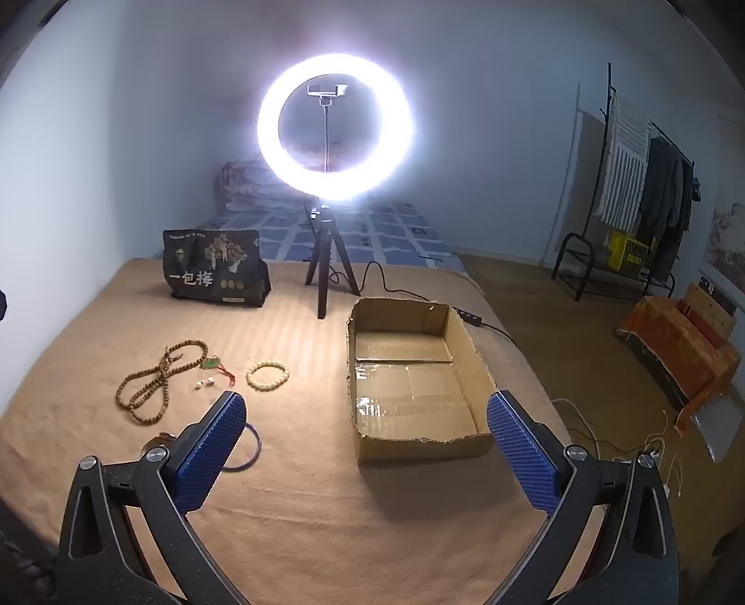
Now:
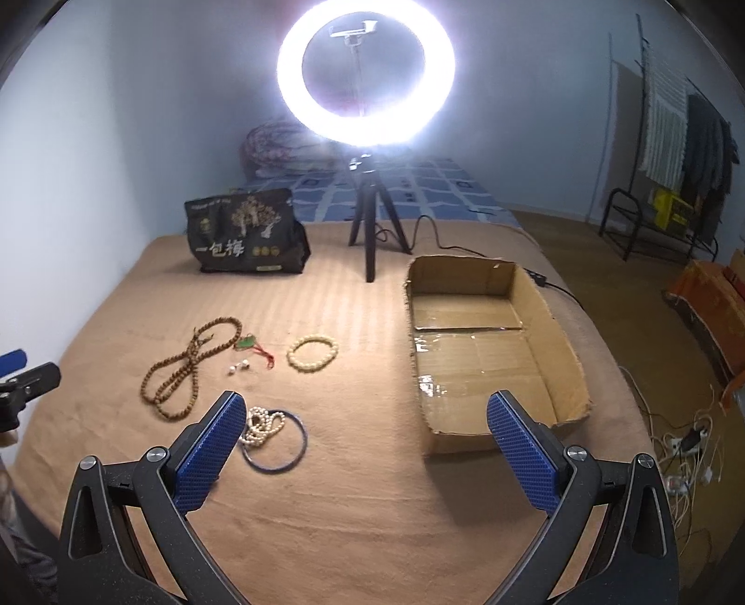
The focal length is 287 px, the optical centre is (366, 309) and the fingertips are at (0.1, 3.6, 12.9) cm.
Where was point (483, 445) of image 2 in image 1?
[408, 454]
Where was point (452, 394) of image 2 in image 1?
[385, 413]
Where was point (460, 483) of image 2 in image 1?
[389, 486]
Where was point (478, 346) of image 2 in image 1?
[410, 376]
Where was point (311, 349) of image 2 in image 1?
[267, 372]
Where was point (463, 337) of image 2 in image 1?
[398, 368]
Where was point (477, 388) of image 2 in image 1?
[406, 410]
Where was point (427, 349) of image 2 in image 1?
[365, 376]
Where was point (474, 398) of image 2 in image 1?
[404, 417]
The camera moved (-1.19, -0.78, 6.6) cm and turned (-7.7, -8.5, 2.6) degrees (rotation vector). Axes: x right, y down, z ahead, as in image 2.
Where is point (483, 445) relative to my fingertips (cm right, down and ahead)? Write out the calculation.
Same point in image 1: (408, 454)
Lens distortion: too large to triangulate
Depth by eye ≈ 20.8 cm
Right of the camera ≈ 9.8 cm
Down from the camera ≈ 11.4 cm
Offset = (right, down, depth) - fingertips = (9.8, 11.4, 20.8) - (0.1, 3.6, 12.9) = (9.7, 7.8, 7.9) cm
Between the fingers? no
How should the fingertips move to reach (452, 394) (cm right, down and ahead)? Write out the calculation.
Same point in image 1: (385, 413)
Lens distortion: too large to triangulate
Depth by eye ≈ 28.8 cm
Right of the camera ≈ 9.2 cm
Down from the camera ≈ 9.1 cm
Offset = (right, down, depth) - fingertips = (9.2, 9.1, 28.8) - (0.1, 3.6, 12.9) = (9.1, 5.5, 15.9) cm
Between the fingers? no
